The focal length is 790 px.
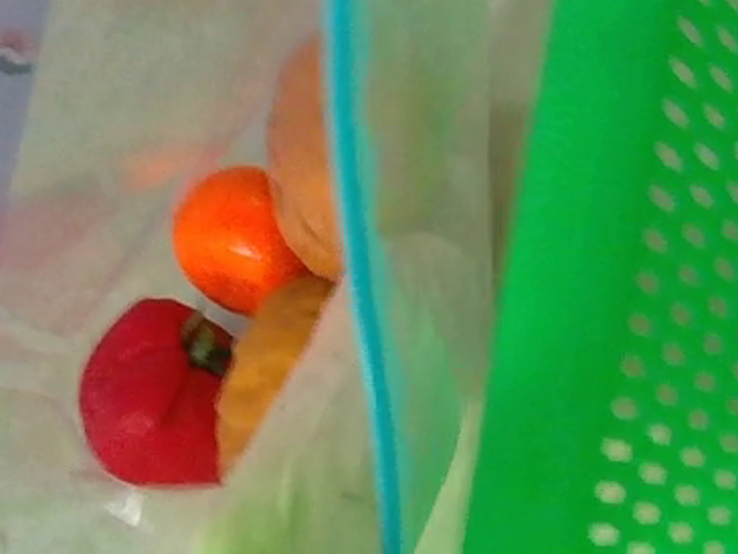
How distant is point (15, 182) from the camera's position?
546 mm

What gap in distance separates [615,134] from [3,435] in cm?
46.9

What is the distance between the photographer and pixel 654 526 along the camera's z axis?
143mm

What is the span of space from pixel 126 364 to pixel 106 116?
228 mm

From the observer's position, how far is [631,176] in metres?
0.138

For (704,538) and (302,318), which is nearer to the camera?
(704,538)

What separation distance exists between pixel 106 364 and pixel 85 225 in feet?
0.636

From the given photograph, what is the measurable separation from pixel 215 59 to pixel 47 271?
0.184 metres

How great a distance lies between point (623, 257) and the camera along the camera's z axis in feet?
0.453

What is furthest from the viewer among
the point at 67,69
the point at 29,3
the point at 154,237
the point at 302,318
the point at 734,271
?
the point at 29,3

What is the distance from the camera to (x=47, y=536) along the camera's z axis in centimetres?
43.1

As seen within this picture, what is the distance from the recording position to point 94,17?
50.4cm

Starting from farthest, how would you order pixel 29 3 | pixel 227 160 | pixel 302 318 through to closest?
pixel 29 3 → pixel 227 160 → pixel 302 318

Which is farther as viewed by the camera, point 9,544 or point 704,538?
point 9,544

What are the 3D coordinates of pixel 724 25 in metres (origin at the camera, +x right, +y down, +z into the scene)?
(0.067, -0.048, 0.152)

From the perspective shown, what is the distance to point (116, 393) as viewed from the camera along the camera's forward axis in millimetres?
286

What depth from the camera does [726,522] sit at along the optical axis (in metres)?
0.152

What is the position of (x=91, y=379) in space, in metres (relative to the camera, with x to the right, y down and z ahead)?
(-0.104, 0.038, 0.293)

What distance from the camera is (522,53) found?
26.4cm

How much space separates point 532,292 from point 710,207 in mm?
47

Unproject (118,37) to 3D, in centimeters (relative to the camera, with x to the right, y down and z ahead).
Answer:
(-14.8, -14.0, 47.4)

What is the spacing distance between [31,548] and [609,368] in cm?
41.1

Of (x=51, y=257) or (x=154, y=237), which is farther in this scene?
(x=51, y=257)
